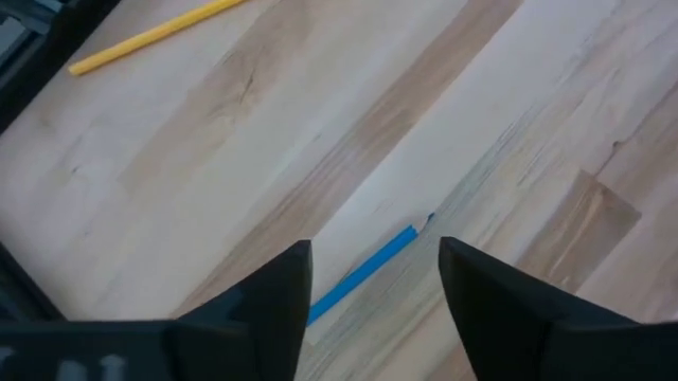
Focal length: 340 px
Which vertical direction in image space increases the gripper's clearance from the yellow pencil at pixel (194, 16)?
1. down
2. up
1
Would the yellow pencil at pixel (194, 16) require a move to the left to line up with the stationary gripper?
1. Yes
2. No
2
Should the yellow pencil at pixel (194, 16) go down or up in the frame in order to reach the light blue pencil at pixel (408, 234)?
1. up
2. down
2
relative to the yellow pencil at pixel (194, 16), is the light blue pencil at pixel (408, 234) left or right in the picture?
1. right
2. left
1
